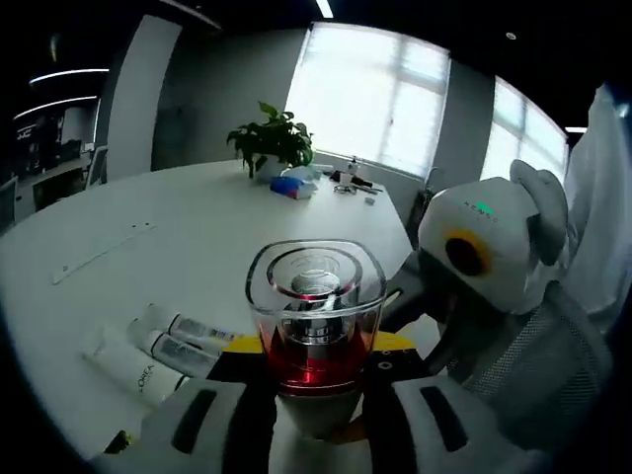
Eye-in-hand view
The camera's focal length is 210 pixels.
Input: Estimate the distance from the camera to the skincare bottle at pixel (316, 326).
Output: 6.1 cm
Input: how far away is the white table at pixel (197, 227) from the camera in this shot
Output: 39.4 cm
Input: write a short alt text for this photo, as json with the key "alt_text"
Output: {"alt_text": "a gripper holding a clear and red container over a white table, with a leafy plant and bright windows behind"}
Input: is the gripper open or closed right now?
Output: it's closed around a clear and red container.
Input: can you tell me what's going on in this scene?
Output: a gripper is holding a clear container with a red lower part in front of a big white table in an office-like room. there are some tubes lying on the table, a leafy green plant further back and bright windows behind it. a white device with a dark round spot ringed in yellow is off to the right, by a mesh chair.
